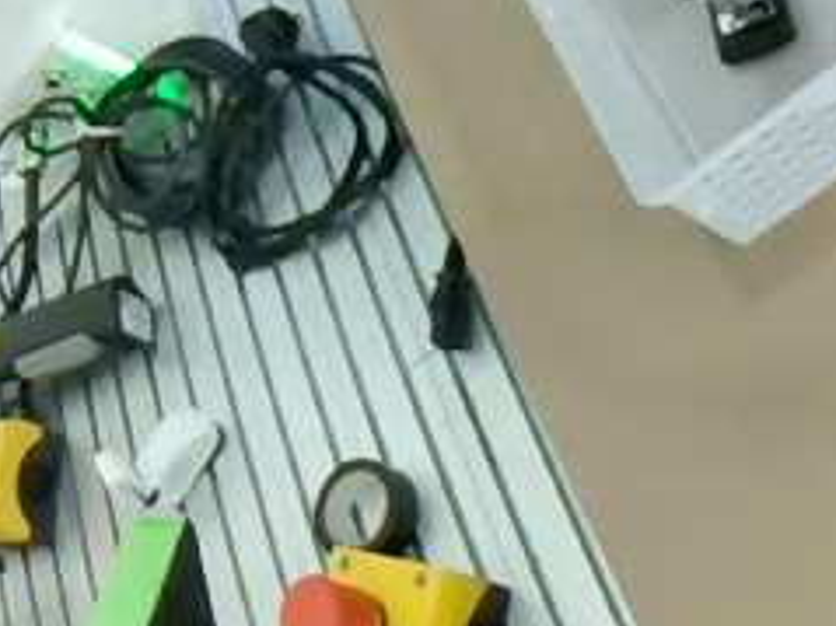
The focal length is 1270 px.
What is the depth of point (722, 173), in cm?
42.5
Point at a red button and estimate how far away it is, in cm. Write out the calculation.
Location: (316, 617)
Endpoints: (281, 613), (383, 613)
Apparent size = 383 − 281 = 102 px
Physical size ≈ 4.8 cm
Distance from the camera = focal length × physical size / apparent size = 1270 × 4.8 / 102 = 59.8 cm
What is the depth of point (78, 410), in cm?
84.7
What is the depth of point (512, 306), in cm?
52.9
